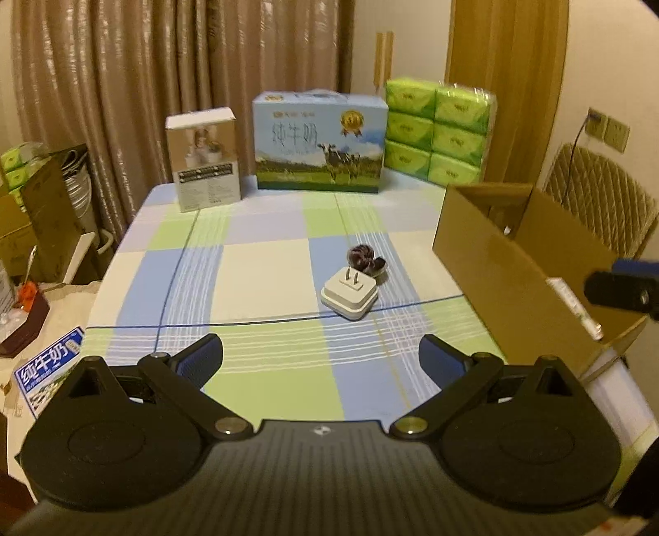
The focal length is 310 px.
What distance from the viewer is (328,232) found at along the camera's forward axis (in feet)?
1.771

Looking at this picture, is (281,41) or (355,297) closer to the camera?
(355,297)

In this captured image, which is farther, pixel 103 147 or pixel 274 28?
pixel 103 147

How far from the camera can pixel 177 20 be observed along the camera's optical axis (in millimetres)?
887

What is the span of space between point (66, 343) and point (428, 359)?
730 mm

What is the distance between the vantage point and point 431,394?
0.309 metres

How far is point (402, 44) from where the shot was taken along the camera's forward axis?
30.36 inches

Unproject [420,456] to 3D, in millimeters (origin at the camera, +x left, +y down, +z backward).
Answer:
(-18, 37, -50)

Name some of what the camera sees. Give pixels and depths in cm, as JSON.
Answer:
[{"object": "table", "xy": [264, 268], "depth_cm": 45.8}, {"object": "small white carton", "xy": [205, 159], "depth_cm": 52.0}, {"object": "white plug adapter", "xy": [349, 294], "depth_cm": 38.9}]

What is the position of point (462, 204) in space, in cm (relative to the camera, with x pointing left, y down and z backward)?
(-19.0, -9.0, -40.4)

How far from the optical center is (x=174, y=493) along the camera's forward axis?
0.121 ft

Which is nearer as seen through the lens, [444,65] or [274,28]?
[444,65]

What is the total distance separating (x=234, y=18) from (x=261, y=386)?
144.5 cm

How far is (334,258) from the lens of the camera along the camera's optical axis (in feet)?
1.593

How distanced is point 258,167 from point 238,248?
0.722 ft

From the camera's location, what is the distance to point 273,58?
111.8 centimetres

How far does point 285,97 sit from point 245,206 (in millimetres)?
243

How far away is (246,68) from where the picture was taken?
1.152 meters
